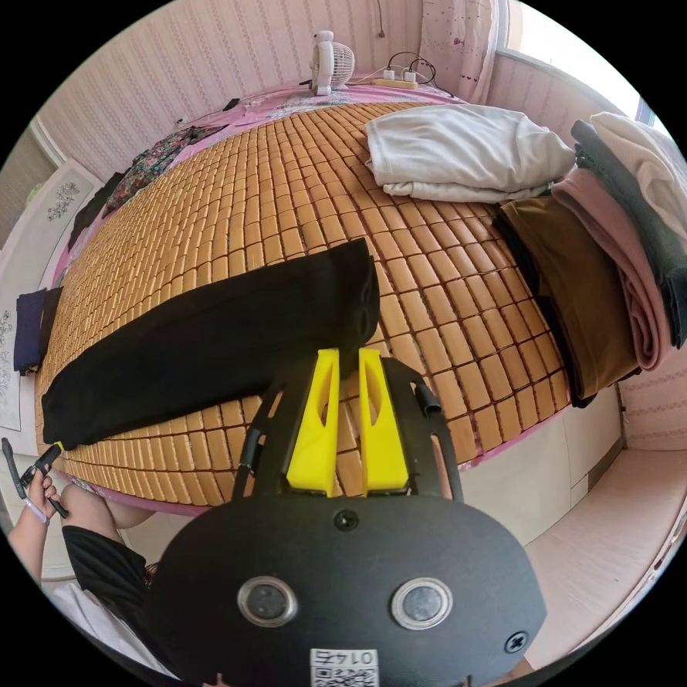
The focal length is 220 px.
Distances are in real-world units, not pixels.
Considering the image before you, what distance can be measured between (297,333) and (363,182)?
230 mm

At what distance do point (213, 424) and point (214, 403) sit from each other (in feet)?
0.067

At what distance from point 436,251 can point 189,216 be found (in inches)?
15.92

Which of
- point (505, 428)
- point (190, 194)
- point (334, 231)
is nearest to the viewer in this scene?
point (505, 428)

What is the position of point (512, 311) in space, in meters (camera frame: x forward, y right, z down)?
(0.178, 0.171, -0.034)

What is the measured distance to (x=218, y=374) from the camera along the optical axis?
18.7 centimetres

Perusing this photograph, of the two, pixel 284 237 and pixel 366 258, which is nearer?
pixel 366 258

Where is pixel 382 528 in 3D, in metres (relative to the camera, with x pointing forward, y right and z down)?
(0.039, 0.009, 0.044)

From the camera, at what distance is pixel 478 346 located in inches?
6.84

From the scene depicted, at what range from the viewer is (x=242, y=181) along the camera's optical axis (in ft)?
0.975

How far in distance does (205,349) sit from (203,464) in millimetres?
116

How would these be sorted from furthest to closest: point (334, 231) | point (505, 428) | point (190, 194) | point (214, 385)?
1. point (190, 194)
2. point (334, 231)
3. point (214, 385)
4. point (505, 428)

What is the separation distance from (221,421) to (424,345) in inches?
7.85

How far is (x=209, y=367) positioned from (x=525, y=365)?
308 millimetres

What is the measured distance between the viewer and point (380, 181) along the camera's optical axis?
21.7 centimetres

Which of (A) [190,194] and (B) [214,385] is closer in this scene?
(B) [214,385]

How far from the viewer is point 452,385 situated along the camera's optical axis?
16.7 cm

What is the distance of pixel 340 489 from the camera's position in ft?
0.503

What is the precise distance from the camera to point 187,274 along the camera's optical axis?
0.776 feet

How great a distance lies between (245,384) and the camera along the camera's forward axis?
0.182 metres

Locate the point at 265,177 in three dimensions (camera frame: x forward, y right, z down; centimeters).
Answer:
(28.9, -13.2, -27.8)

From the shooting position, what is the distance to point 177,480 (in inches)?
6.46
